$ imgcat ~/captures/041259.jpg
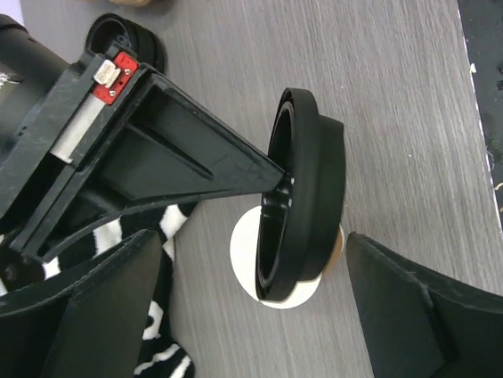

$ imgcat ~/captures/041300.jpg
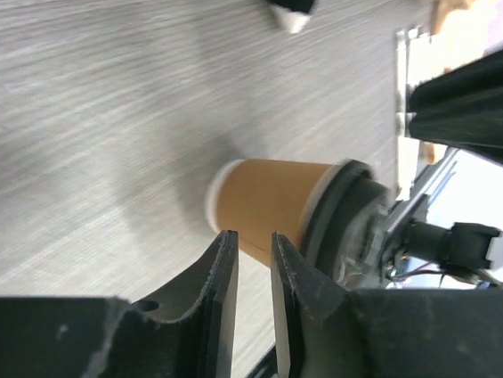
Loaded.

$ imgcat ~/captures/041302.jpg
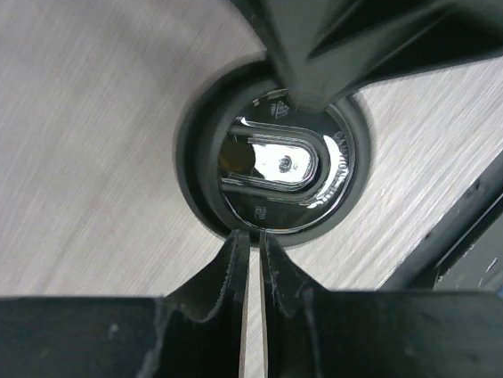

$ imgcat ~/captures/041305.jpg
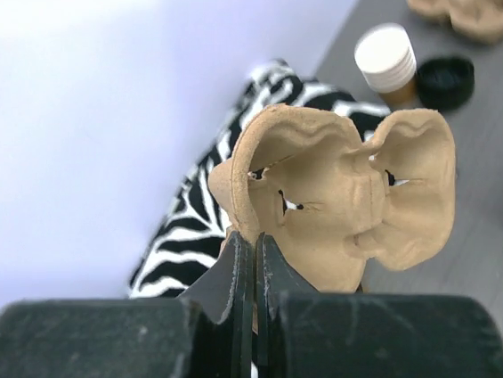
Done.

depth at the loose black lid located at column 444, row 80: 59.7 cm.
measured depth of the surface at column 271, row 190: 19.6 cm.
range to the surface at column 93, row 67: 54.6 cm.
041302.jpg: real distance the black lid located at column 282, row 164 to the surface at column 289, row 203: 1.8 cm.
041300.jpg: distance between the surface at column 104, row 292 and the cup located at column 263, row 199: 10.8 cm.
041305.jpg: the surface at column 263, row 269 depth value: 9.9 cm.
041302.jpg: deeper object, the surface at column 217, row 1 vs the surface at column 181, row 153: The surface at column 217, row 1.
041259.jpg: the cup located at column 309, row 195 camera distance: 10.5 cm.
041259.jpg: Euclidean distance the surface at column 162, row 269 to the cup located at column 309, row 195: 40.0 cm.
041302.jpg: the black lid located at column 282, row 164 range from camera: 14.5 cm.
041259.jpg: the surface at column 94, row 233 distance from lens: 42.7 cm.
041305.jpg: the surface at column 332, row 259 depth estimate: 20.0 cm.
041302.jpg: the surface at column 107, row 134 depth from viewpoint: 23.4 cm.
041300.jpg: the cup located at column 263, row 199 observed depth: 21.0 cm.
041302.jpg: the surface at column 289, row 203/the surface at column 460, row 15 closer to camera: The surface at column 460, row 15.
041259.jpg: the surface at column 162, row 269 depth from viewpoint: 46.7 cm.
